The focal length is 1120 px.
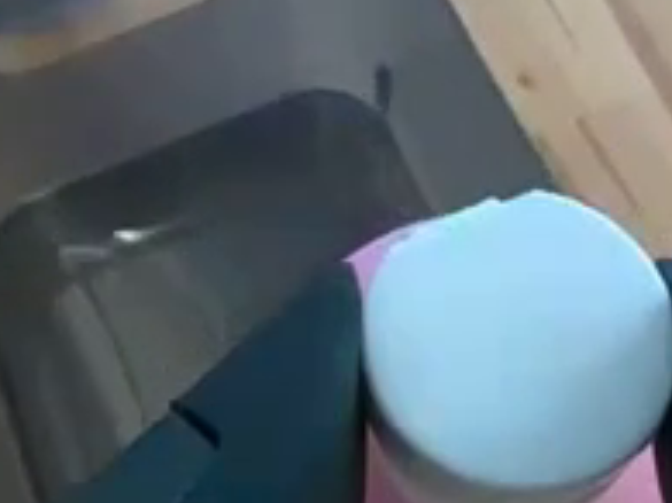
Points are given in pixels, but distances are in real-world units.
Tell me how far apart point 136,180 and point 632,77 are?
0.475 feet

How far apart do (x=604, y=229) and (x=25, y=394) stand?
0.226 m

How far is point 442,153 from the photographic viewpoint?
29.3 cm

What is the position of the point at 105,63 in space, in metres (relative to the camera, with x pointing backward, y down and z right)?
(-0.277, -0.047, -0.057)

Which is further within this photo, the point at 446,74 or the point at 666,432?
the point at 446,74

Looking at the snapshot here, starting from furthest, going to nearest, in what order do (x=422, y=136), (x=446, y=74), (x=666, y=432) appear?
(x=422, y=136) > (x=446, y=74) > (x=666, y=432)

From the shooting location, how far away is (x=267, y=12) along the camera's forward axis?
11.08 inches

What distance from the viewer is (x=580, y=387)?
9.1cm

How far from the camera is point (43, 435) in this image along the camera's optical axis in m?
0.292

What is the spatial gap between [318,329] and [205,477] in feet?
0.079

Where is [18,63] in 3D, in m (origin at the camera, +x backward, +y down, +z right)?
(-0.265, -0.045, -0.074)

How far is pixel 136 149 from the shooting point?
313mm

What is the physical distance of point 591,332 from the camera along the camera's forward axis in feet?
0.304

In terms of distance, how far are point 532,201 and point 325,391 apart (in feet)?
0.100

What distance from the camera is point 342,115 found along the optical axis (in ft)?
1.035

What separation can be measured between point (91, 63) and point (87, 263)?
58mm

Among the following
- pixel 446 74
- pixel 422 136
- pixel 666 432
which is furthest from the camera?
pixel 422 136

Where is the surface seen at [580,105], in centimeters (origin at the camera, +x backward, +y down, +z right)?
(-31.5, -4.2, 7.1)

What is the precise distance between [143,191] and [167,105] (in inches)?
1.04

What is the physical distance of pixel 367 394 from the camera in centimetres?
9.2

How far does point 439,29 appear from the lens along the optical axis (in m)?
0.246

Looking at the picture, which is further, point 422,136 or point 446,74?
point 422,136
